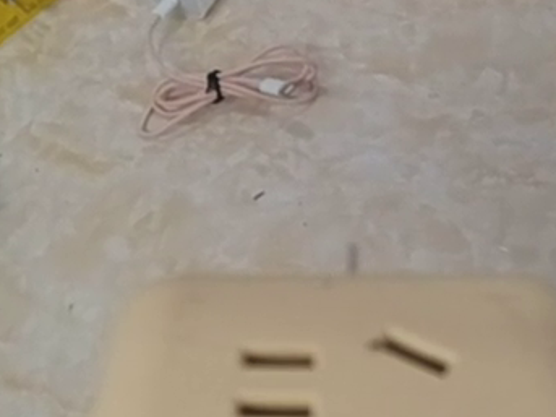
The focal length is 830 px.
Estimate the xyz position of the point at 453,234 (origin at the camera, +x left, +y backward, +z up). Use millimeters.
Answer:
(-84, -394, -13)

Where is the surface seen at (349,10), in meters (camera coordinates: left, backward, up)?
(-0.042, -0.482, 0.118)

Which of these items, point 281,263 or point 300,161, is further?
point 300,161

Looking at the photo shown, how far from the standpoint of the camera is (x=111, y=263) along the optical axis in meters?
0.43

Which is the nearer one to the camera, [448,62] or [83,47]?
[448,62]

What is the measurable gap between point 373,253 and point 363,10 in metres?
0.16

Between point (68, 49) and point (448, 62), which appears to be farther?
point (68, 49)

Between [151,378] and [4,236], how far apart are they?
39.4cm

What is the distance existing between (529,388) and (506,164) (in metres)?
0.34

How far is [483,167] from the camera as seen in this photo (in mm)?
409

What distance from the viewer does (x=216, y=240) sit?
16.53 inches

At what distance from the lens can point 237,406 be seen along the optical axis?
0.08m

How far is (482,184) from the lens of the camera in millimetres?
404

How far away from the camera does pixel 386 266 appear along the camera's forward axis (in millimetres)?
393

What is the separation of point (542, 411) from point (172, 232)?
360 millimetres

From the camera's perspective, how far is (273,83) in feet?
1.40

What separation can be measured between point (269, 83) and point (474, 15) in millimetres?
131

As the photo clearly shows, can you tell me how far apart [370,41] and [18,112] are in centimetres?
21.8

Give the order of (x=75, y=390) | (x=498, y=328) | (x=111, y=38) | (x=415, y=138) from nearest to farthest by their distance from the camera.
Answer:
(x=498, y=328)
(x=75, y=390)
(x=415, y=138)
(x=111, y=38)

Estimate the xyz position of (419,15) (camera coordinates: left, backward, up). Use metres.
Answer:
(-0.082, -0.470, 0.113)

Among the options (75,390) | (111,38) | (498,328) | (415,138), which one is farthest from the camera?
(111,38)

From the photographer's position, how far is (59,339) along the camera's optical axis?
0.41 metres

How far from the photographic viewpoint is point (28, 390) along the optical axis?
1.308 ft
